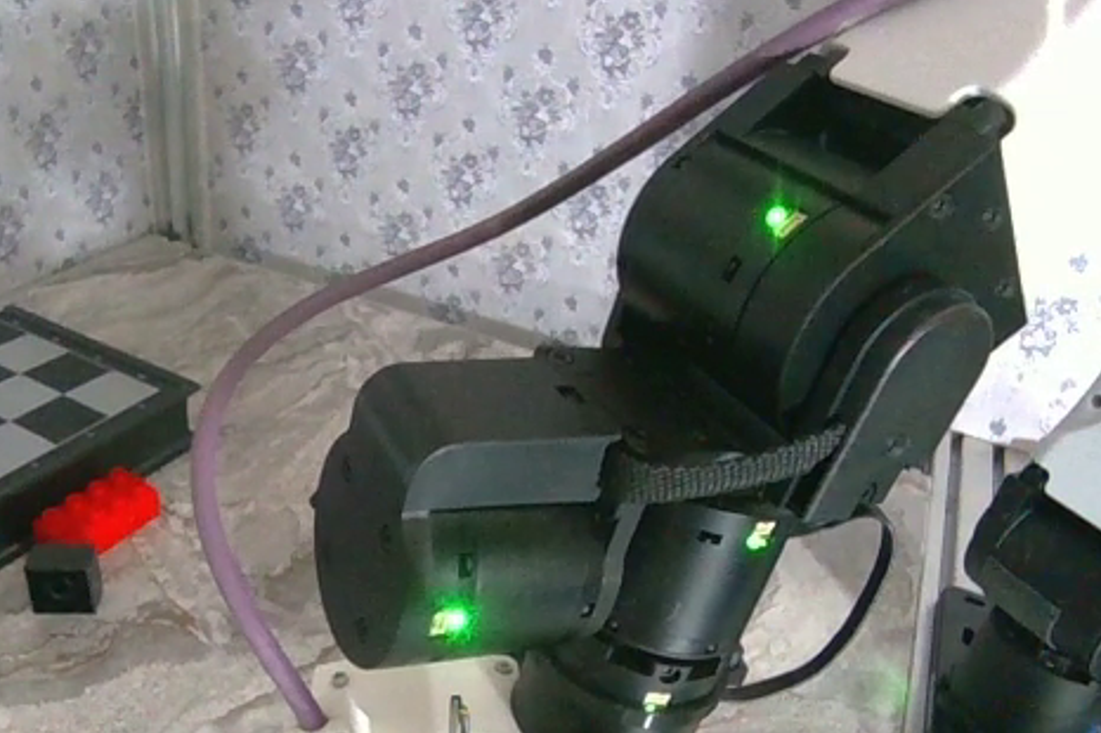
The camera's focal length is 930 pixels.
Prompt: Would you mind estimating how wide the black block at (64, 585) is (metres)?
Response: 0.035 m

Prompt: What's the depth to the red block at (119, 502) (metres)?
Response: 0.517 m

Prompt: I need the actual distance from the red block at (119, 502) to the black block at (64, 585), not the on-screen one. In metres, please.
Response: 0.068 m

